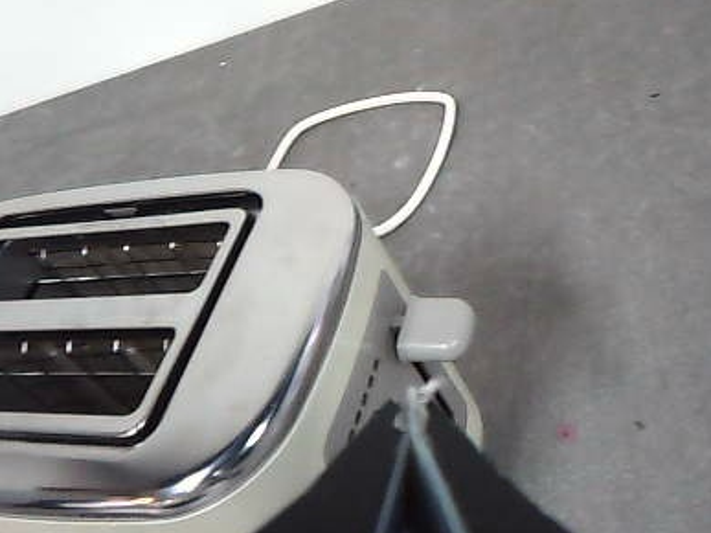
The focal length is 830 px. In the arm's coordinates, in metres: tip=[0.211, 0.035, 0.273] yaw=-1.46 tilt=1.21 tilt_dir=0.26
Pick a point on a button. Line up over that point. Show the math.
Button: at (432, 326)
Where the gripper would land: below the image
Error right in the image ≈ -0.043 m
Error up in the image ≈ 0.136 m
Image right, in the arm's axes = (cos(yaw), sin(yaw)) = (cos(-1.46), sin(-1.46)) = (0.111, -0.994)
Image up, in the arm's axes = (-sin(yaw), cos(yaw)) = (0.994, 0.111)
Move = error right * image right + error up * image up = -0.043 * (0.111, -0.994) + 0.136 * (0.994, 0.111) = (0.130, 0.058) m
New position = tip + move = (0.211, 0.035) + (0.130, 0.058) = (0.341, 0.093) m
Distance to move = sqrt(0.130^2 + 0.058^2) = 0.142 m
Lined up to begin with (within 0.02 m)? 0.142 >= 0.02, so no
